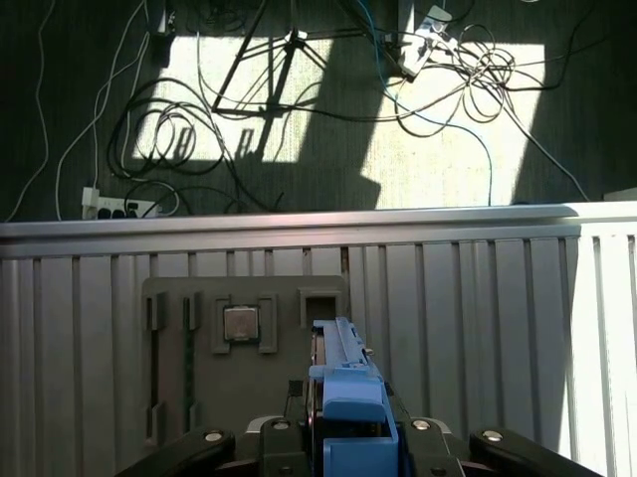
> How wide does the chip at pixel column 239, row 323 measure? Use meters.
0.033 m wide.
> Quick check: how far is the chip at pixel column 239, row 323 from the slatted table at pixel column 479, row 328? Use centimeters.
About 25.4 cm apart.
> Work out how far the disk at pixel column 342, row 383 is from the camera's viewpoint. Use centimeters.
It's 12.1 cm away.
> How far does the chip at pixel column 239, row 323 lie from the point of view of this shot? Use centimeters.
38.9 cm.
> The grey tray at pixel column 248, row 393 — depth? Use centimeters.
Roughly 39.5 cm.
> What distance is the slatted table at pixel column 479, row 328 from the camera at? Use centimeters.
It's roughly 42.2 cm from the lens.
